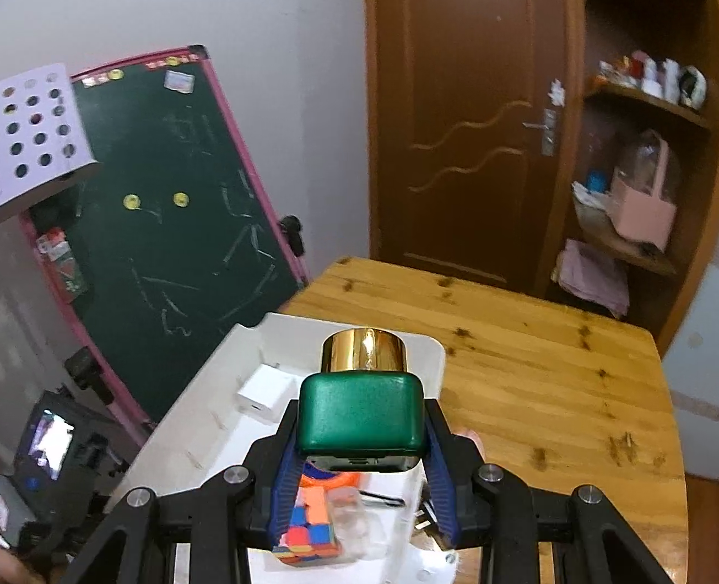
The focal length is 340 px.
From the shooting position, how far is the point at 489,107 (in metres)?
1.160

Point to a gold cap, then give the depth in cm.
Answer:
(365,351), 10.8 cm

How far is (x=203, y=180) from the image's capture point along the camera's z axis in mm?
624

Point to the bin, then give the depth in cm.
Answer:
(205,415), 32.7 cm

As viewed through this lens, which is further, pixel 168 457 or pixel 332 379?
pixel 168 457

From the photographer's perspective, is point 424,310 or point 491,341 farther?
point 424,310

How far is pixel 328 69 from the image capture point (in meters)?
1.092

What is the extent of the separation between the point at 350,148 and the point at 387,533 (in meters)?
1.407

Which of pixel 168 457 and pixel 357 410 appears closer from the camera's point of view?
pixel 357 410

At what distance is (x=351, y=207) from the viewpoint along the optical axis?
1.529 m

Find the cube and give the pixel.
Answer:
(301,534)

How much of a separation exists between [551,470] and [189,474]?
0.397 metres

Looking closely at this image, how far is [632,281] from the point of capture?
91.7 cm

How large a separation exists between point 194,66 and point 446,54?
101.5 centimetres

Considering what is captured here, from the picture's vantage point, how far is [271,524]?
0.195ft

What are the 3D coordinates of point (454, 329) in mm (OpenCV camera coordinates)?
(146, 57, 506)

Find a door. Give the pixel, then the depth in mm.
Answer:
(470, 114), 1216 mm

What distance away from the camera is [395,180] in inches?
60.90

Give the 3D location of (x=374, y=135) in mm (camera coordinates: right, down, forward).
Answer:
(69, -733, 1468)

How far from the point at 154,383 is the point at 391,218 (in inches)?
53.73

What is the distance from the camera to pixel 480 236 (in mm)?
1468

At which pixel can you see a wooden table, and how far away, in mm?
(551, 372), 417 mm
